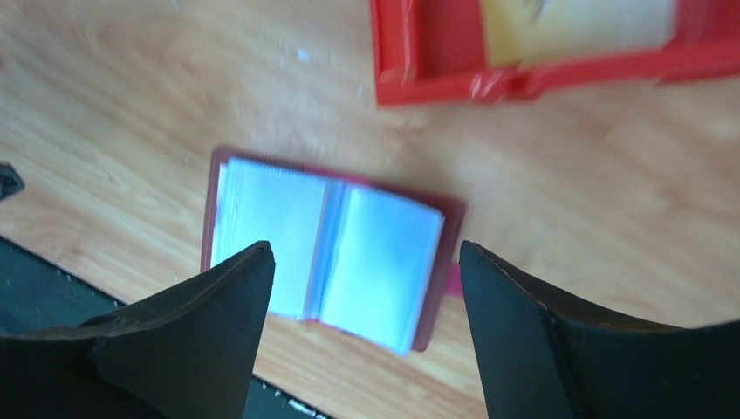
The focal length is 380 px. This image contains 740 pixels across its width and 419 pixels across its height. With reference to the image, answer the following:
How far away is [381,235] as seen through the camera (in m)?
0.226

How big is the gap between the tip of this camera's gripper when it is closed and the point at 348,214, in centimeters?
7.8

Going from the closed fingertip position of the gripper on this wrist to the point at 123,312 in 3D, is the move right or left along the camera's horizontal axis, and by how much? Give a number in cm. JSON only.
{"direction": "left", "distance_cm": 4.7}

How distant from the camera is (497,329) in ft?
0.341

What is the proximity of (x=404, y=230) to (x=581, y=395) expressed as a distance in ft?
0.525

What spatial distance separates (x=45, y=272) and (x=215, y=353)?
258mm

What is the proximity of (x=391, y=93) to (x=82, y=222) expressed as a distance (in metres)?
0.230

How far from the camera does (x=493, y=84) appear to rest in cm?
13.8

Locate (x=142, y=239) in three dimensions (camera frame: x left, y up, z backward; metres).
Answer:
(0.152, -0.022, -0.253)

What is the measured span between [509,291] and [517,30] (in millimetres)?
159

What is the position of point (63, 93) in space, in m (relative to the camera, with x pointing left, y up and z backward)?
(0.192, 0.072, -0.234)

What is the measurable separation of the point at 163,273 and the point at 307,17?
0.193 m

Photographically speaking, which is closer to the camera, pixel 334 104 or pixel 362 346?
pixel 334 104

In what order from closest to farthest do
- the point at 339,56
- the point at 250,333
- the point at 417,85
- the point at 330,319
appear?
the point at 250,333
the point at 417,85
the point at 339,56
the point at 330,319

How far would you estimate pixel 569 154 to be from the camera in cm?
21.6

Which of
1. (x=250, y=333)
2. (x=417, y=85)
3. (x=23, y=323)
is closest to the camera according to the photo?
(x=250, y=333)

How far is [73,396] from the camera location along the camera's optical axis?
0.054 m

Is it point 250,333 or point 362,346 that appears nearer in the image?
point 250,333

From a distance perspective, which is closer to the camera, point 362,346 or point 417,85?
point 417,85

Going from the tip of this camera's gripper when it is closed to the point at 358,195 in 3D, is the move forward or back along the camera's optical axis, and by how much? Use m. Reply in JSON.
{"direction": "forward", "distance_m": 0.073}

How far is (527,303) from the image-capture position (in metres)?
0.085

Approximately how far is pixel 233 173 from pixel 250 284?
0.125m

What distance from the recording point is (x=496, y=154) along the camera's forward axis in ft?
0.721

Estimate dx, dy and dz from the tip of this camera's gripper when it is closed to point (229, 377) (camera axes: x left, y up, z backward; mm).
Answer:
(32, -29, 46)

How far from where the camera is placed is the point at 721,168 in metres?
0.210

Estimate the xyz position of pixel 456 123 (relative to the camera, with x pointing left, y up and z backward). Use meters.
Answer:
(-0.053, 0.049, -0.218)

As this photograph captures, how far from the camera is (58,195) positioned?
251 mm
